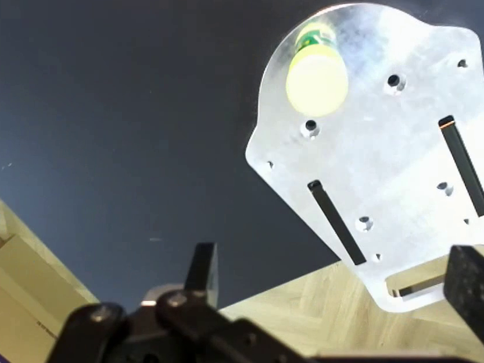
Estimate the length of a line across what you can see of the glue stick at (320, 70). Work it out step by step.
True size ≈ 2.8 cm
Opposite edges: (287, 70), (346, 70)
Size in pixels = 346 - 287 = 59 px
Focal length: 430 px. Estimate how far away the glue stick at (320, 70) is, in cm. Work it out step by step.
Distance from the camera = focal length * true size / size in pixels = 430 * 2.8 / 59 = 20.4 cm
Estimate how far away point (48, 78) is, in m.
0.366
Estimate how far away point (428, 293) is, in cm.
41.9
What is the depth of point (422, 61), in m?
0.307
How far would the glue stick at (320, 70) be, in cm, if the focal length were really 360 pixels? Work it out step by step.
Distance from the camera = focal length * true size / size in pixels = 360 * 2.8 / 59 = 17.1 cm
